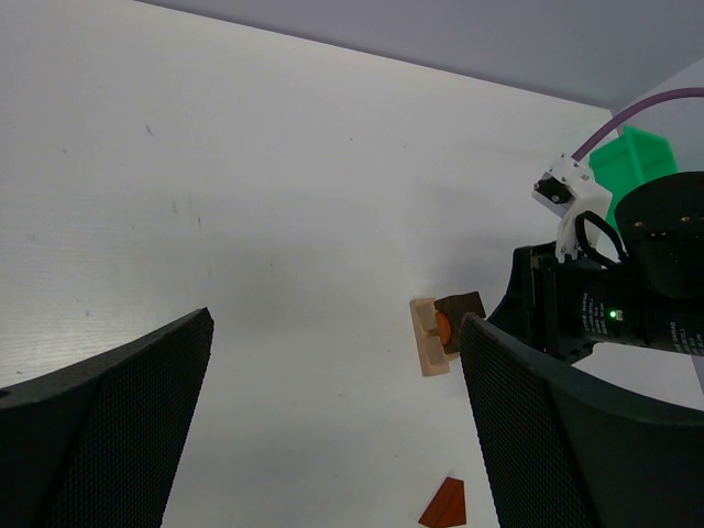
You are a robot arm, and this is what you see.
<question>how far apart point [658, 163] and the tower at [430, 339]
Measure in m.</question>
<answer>0.589 m</answer>
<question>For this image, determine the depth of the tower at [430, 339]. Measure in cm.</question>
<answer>49.2 cm</answer>
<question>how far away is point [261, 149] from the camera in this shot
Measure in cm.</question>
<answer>49.5 cm</answer>
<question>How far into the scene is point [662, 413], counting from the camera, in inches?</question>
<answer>2.5 in</answer>
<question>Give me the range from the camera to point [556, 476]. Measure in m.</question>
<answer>0.078 m</answer>
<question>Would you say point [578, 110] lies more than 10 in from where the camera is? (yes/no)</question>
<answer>yes</answer>
